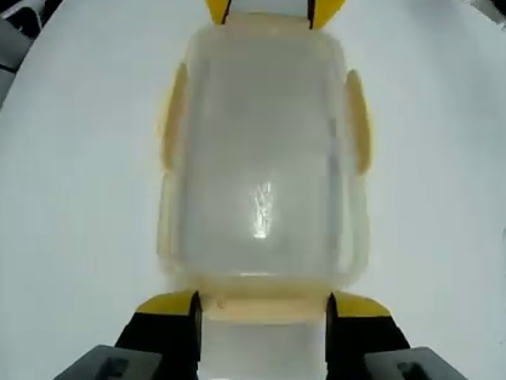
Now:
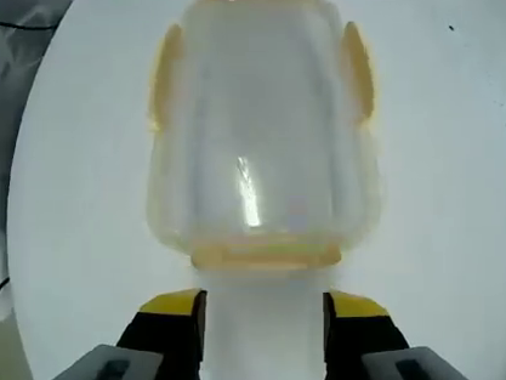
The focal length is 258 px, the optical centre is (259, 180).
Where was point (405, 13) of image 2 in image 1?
[471, 262]
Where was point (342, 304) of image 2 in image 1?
on the gripper
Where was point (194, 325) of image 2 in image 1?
on the gripper
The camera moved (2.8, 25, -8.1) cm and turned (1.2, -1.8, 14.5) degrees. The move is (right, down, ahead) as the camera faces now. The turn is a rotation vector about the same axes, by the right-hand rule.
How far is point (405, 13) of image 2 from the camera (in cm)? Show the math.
In image 1: (471, 262)
Lens distortion: too large to triangulate
Depth by eye ~ 24.8 cm
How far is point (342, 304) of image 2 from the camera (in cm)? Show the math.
In image 1: it moves with the camera, so can't triangulate
Depth by eye ~ 9.2 cm
